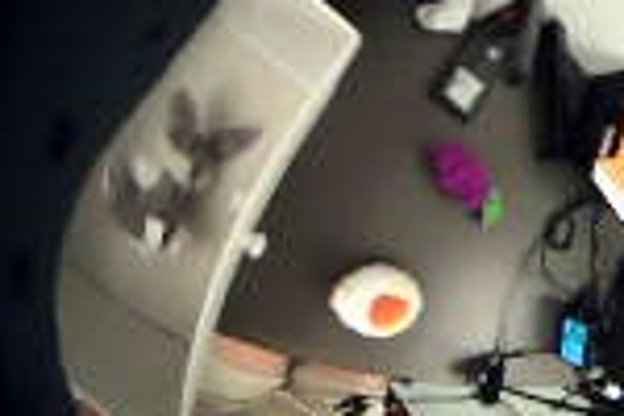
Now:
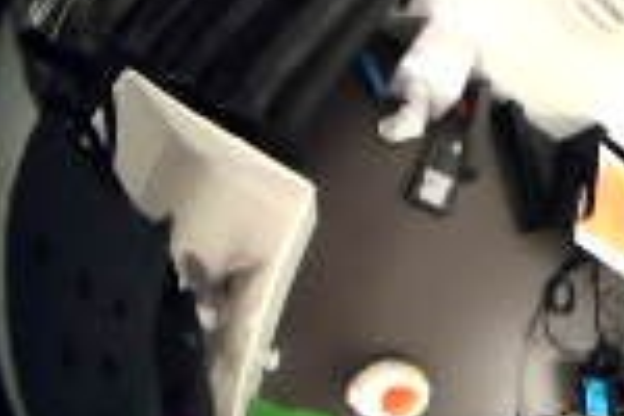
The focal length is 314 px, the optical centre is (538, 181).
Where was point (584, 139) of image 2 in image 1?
[620, 79]
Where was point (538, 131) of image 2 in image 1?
[572, 60]
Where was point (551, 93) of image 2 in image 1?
[598, 24]
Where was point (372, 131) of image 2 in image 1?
[408, 14]
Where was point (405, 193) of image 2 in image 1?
[432, 88]
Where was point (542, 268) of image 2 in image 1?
[548, 199]
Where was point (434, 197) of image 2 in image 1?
[462, 100]
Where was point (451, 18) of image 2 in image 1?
out of view
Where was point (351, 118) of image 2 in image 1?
out of view
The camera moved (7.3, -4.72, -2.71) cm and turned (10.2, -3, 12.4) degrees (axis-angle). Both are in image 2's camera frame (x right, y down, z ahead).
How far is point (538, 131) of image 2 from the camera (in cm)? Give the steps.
Same point in image 1: (572, 60)
Lens distortion: small
Corrected for the turn = (572, 60) rotated by (-10.2, 3, -12.4) degrees = (567, 114)
Parallax in x = 567 - 538 = 29 px
Pixels from centre = 567 - 538 = 29 px
Depth = (focal length · move right - pixels from centre · move ahead) / parallax = (314 · 7.3 - 29 · (-2.71)) / 29 = (2292.2 - (-78.59)) / 29 = 2370.79 / 29 = 81.8 cm
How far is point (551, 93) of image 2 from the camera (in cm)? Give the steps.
Same point in image 1: (598, 24)
Lens distortion: too large to triangulate
Estimated depth ≈ 67.9 cm
